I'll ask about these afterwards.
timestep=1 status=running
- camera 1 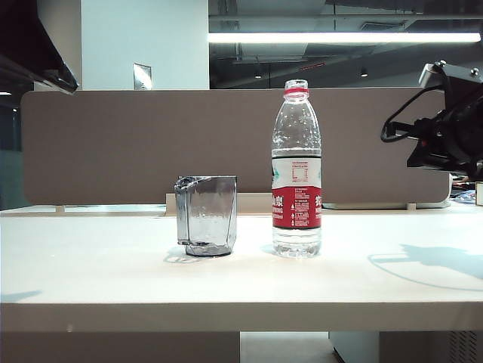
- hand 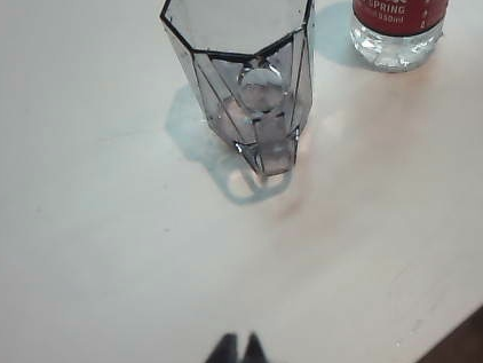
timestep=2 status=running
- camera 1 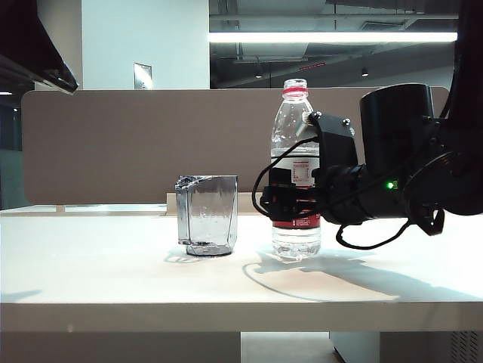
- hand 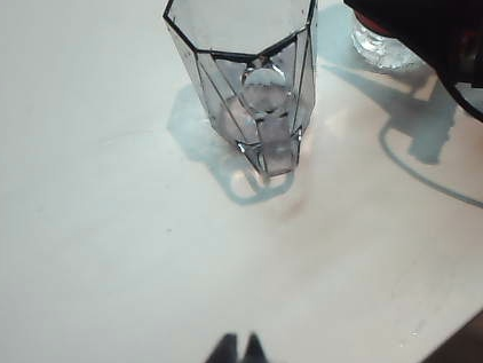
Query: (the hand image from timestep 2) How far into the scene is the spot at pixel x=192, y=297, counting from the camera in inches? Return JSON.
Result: {"value_in": 11.6}
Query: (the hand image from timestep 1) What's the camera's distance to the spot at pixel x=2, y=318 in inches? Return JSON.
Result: {"value_in": 12.1}
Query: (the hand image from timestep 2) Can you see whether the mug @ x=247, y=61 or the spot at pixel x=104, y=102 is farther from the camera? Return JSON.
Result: {"value": "spot at pixel x=104, y=102"}
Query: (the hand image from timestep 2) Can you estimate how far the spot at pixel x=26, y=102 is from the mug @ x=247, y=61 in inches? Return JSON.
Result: {"value_in": 8.3}
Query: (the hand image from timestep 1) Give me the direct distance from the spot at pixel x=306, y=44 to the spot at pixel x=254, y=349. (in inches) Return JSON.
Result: {"value_in": 6.2}
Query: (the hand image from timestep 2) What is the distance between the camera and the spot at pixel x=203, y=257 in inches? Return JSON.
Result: {"value_in": 12.1}
